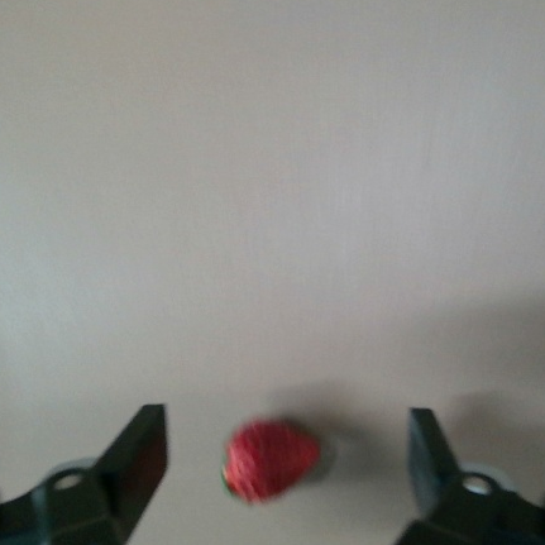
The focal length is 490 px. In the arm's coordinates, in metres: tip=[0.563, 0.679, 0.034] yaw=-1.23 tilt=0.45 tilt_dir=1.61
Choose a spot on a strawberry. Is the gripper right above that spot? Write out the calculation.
Strawberry: at (271, 452)
Going straight down, the gripper lands at: (338, 391)
Offset right in the picture ≈ -0.019 m
Offset up in the picture ≈ -0.020 m
Picture right, in the arm's axes = (cos(yaw), sin(yaw)) = (cos(-1.23), sin(-1.23)) = (0.334, -0.942)
Picture up, in the arm's axes = (-sin(yaw), cos(yaw)) = (0.942, 0.334)
Move = offset right × picture right + offset up × picture up = -0.019 × (0.334, -0.942) + (-0.020) × (0.942, 0.334) = (-0.025, 0.011) m
New position = tip + move = (0.563, 0.679) + (-0.025, 0.011) = (0.538, 0.690) m
Length of the move = √((-0.025)² + 0.011²) = 0.027 m
Lined up (within 0.02 m)? 0.027 ≥ 0.02, so no
